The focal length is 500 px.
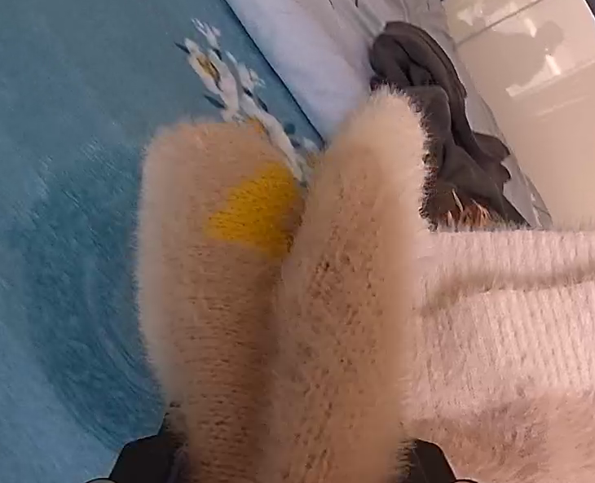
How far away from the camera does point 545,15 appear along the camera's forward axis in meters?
1.470

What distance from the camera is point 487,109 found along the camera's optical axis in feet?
4.507

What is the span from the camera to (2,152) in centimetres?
20.3

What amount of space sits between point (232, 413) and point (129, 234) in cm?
16.6

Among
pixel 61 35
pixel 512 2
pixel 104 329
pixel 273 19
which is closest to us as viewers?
pixel 104 329

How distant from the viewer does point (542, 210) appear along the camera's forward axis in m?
1.359

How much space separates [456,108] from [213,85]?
1.029ft

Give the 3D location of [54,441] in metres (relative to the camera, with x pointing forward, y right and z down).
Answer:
(0.168, -0.095, 0.078)

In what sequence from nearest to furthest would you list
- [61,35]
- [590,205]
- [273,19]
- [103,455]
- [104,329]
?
[103,455] < [104,329] < [61,35] < [273,19] < [590,205]

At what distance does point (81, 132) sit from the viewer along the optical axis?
0.815 ft

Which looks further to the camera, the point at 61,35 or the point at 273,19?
the point at 273,19

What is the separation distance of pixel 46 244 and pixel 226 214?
0.404 ft

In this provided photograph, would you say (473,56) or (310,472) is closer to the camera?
(310,472)

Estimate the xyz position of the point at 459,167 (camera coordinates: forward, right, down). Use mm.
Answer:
(509, 172, -79)

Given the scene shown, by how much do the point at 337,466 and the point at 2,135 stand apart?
211mm

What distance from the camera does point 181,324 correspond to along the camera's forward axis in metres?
0.115

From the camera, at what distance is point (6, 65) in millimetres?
222

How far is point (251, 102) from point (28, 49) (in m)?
0.209

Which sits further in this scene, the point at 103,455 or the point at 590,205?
the point at 590,205

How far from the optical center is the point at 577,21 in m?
1.439

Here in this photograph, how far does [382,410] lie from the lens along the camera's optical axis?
0.314ft

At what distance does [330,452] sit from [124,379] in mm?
147

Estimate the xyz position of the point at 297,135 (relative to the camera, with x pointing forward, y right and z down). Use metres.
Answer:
(0.451, 0.000, -0.097)
